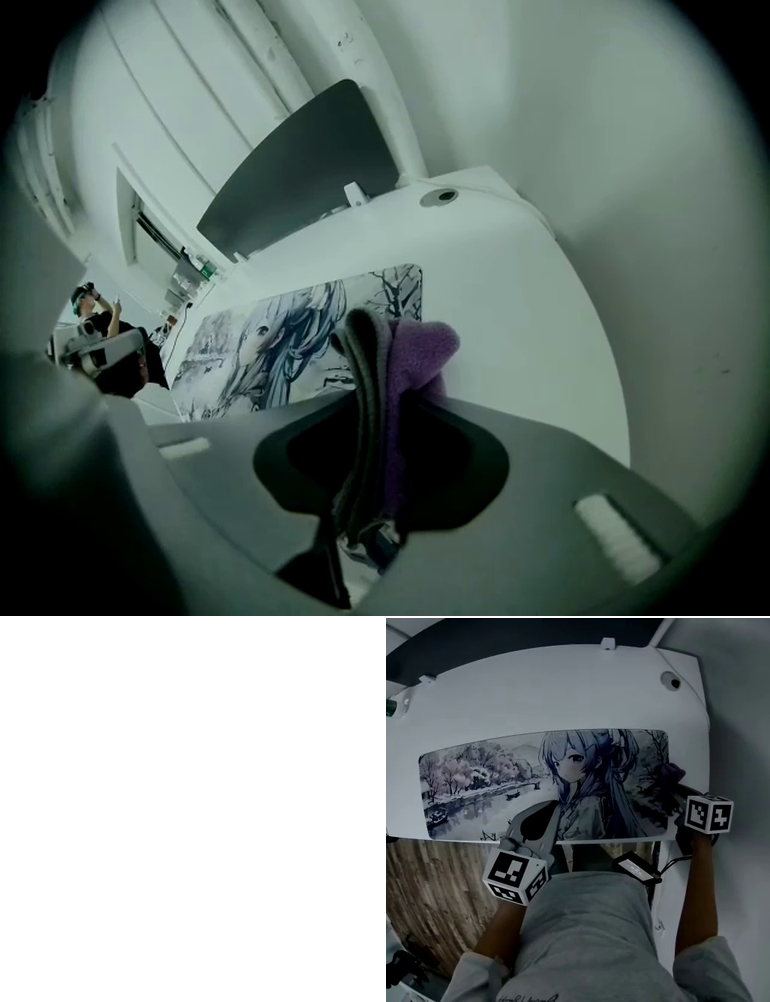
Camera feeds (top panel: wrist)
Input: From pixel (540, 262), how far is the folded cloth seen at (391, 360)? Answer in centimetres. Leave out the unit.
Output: 16.4
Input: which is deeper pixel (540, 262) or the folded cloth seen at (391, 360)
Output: pixel (540, 262)
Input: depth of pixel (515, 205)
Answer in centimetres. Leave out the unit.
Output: 19.9
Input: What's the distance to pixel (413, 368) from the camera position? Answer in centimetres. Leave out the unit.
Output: 9.7
